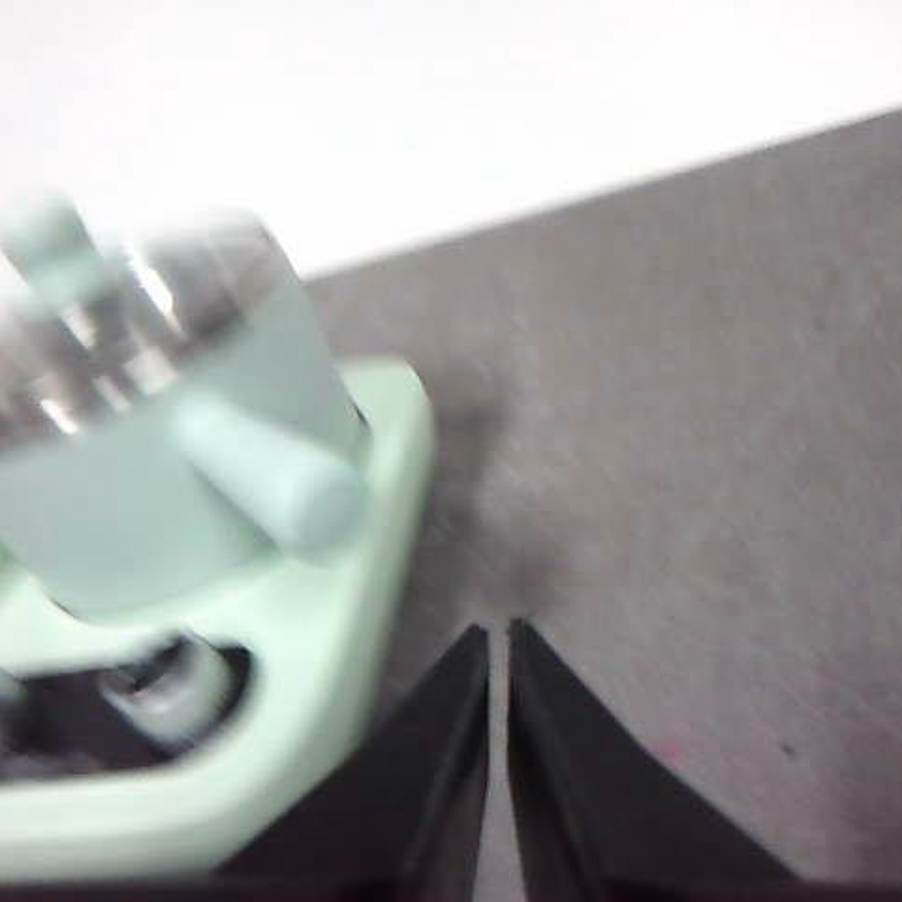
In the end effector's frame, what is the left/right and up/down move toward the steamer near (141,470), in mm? 122 mm left; 41 mm down
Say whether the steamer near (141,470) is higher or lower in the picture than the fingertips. higher
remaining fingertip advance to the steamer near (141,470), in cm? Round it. 17 cm
